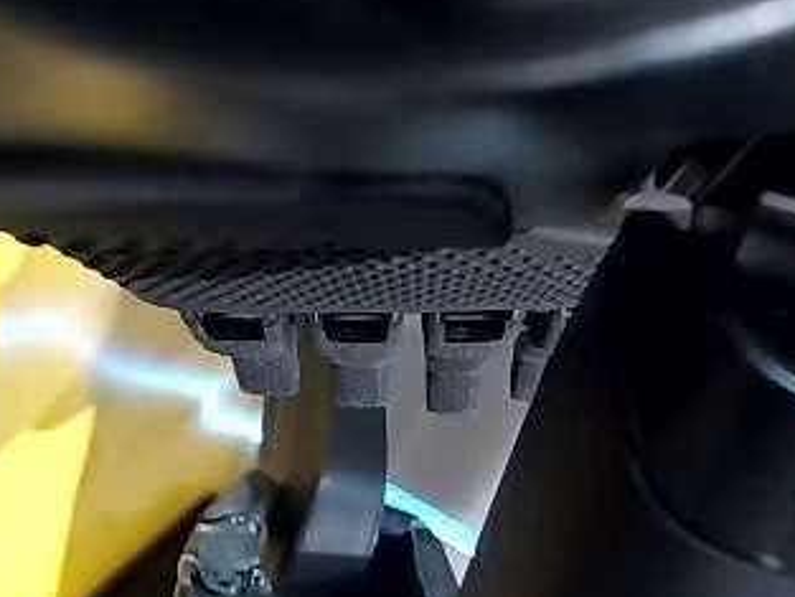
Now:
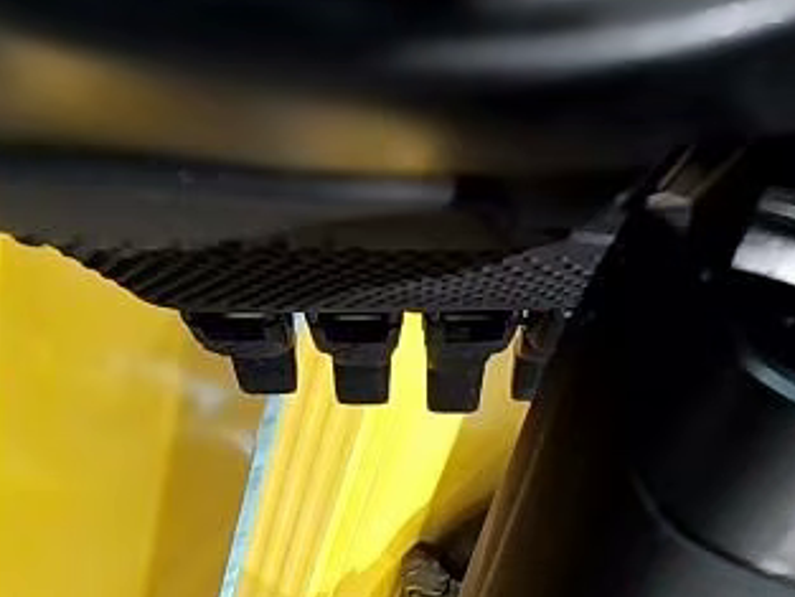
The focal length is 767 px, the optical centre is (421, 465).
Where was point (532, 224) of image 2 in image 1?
on the gripper
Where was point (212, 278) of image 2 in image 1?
on the gripper
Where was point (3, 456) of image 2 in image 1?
out of view
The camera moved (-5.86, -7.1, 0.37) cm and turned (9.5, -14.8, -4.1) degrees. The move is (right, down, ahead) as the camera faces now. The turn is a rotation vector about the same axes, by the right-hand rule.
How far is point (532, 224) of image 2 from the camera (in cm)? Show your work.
Same point in image 1: it moves with the camera, so can't triangulate
Estimated depth ≈ 6.0 cm
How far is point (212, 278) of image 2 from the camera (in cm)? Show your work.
Same point in image 1: it moves with the camera, so can't triangulate
Estimated depth ≈ 9.8 cm
